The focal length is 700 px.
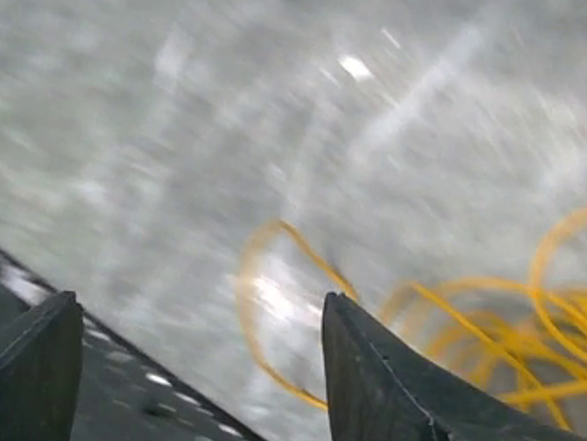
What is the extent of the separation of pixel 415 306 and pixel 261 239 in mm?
63

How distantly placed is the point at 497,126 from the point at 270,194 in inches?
3.29

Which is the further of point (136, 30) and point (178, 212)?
point (136, 30)

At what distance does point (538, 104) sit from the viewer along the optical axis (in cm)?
21.5

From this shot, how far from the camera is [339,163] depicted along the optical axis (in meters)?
0.246

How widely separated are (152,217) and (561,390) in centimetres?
16.7

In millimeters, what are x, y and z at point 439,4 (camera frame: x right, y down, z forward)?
(48, -72, 235)

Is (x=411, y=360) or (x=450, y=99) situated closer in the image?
(x=411, y=360)

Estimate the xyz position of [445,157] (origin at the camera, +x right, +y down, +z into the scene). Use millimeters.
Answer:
(48, -20, 227)

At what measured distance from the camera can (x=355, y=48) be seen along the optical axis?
0.249 meters

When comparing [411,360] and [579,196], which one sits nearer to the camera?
[411,360]

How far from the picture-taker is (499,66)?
8.78 inches

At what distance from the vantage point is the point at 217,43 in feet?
0.924

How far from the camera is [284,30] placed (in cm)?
26.6

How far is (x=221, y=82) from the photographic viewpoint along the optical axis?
0.278 m

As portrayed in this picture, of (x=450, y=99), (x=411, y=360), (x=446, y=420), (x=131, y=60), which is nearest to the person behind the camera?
(x=446, y=420)

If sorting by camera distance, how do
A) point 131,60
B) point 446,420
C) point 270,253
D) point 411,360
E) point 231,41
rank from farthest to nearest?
point 131,60, point 231,41, point 270,253, point 411,360, point 446,420

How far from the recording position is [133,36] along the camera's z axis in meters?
0.307

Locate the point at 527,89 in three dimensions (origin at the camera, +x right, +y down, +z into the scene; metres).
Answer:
(0.071, -0.040, 0.218)

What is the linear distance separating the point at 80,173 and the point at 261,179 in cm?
10.1

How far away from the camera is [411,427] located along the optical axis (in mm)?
81

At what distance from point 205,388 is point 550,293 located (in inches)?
5.05

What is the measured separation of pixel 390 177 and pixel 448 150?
21mm
